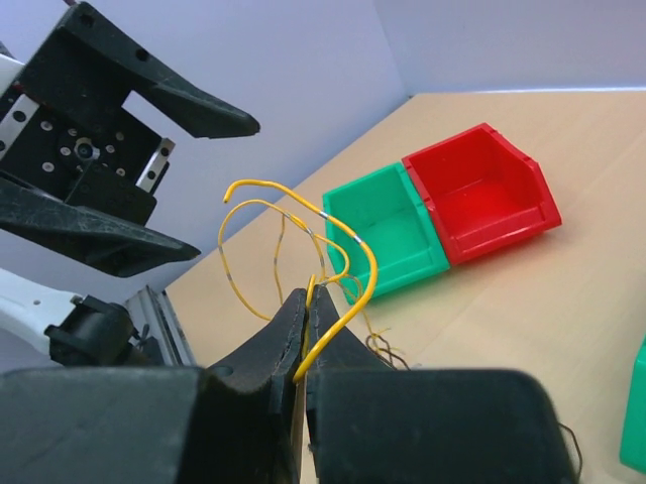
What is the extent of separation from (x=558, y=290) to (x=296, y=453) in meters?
0.381

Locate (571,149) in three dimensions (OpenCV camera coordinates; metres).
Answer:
(0.325, -0.126, 0.521)

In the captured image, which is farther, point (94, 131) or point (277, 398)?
point (94, 131)

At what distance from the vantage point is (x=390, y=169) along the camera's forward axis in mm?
540

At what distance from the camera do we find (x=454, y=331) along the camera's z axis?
0.398m

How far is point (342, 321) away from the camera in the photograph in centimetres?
10.8

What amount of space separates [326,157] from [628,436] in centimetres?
75.7

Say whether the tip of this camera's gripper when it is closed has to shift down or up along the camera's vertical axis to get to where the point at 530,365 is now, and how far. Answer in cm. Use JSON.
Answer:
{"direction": "down", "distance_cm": 8.4}

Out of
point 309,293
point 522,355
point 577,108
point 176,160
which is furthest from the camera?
point 176,160

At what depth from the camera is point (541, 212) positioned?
40.6 cm

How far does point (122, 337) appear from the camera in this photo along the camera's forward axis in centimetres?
49.4

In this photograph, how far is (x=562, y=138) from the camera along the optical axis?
546 millimetres

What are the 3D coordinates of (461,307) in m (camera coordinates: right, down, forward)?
(0.143, 0.065, 0.415)

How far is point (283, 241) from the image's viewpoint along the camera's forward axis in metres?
0.688

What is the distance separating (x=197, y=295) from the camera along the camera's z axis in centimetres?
68.9

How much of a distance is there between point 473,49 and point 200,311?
67.2 cm

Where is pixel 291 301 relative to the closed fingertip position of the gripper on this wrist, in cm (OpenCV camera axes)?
(-0.5, -0.2, -2.6)

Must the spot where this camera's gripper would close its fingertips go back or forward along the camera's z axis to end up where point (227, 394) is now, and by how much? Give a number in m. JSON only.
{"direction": "back", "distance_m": 0.110}

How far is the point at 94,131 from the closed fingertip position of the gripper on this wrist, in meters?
0.192

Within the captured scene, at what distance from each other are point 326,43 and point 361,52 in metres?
0.090

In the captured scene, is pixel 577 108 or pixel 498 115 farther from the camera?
pixel 498 115

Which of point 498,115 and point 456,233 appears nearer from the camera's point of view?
point 456,233

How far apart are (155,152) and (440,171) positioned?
0.382 m

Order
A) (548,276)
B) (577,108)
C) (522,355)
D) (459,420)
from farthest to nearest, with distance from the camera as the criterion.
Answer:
(577,108) → (548,276) → (522,355) → (459,420)

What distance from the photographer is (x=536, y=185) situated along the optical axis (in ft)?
1.342

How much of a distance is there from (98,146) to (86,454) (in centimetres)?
27.3

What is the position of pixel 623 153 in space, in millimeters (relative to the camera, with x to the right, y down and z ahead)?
(356, -109, 471)
